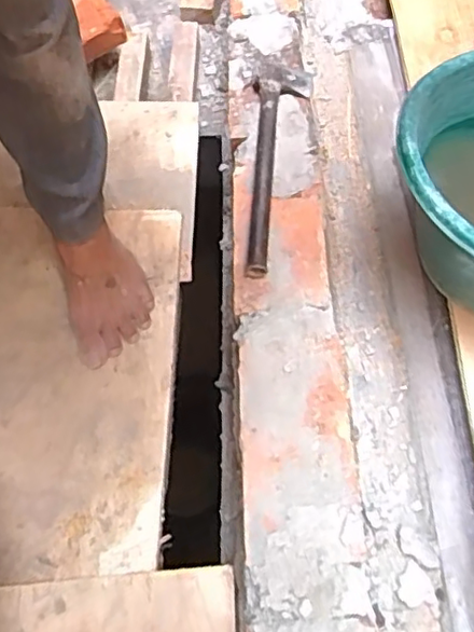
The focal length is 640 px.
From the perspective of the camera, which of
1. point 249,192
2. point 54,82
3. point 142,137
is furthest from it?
point 142,137

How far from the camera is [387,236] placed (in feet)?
2.504

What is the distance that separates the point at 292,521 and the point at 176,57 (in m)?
0.702

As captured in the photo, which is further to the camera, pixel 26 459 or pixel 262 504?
pixel 26 459

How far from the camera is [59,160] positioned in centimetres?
66.8

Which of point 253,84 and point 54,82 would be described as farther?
point 253,84

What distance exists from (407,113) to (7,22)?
35.3cm

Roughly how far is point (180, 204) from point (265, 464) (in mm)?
386

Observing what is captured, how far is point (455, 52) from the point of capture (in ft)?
2.661

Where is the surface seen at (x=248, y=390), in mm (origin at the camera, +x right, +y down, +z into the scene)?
(11, 61, 621)

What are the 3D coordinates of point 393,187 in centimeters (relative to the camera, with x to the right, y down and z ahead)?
(19.7, -16.5, 78.6)

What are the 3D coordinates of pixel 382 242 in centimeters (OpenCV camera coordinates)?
(17.5, -9.3, 76.3)

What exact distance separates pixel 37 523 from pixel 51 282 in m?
0.264

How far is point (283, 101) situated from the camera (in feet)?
2.406

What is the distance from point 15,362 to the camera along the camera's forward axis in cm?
77.9

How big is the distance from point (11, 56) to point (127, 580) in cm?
49.7

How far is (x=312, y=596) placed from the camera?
0.555m

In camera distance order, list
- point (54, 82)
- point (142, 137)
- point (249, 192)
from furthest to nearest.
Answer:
point (142, 137)
point (249, 192)
point (54, 82)

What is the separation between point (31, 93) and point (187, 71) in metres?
0.438

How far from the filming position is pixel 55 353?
0.783 metres

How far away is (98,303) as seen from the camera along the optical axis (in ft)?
2.521

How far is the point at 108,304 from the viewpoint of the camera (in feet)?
2.538
